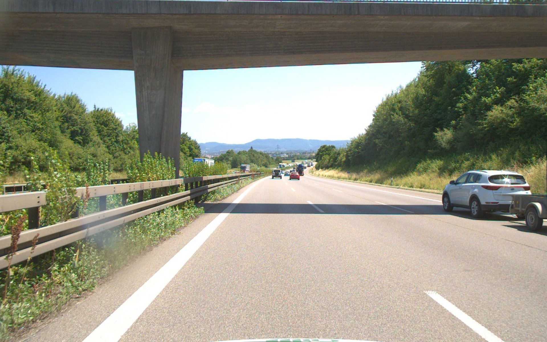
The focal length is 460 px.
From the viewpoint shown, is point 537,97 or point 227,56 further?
point 537,97

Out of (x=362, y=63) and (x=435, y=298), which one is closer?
(x=435, y=298)

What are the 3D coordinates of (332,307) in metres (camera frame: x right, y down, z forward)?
(0.62, 1.52, 5.27)

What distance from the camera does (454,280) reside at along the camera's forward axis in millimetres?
6658

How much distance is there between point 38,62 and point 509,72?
42462 mm

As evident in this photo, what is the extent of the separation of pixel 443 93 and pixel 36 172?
2337 inches

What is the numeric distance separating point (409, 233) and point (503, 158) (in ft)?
94.9

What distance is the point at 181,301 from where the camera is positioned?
5453 millimetres

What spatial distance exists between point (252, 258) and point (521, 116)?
3567 centimetres

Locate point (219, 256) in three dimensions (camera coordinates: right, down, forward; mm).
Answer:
(-1052, 1513, 8326)

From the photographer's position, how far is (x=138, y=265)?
294 inches

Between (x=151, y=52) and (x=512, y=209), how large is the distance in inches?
534

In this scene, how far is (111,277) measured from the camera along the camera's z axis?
21.2 feet

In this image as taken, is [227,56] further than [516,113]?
No

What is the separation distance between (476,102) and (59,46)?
43542mm

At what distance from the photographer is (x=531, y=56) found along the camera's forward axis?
21553mm

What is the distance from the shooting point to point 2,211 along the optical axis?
5.06 m

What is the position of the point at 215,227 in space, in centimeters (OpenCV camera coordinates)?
(-169, 153, 1250)

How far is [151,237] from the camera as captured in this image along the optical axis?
9.09 metres

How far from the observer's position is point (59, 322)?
4.64 m

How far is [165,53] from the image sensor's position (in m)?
17.2

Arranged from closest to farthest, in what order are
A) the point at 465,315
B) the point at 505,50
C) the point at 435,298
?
the point at 465,315
the point at 435,298
the point at 505,50

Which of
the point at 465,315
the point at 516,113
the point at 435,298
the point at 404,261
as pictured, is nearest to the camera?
the point at 465,315
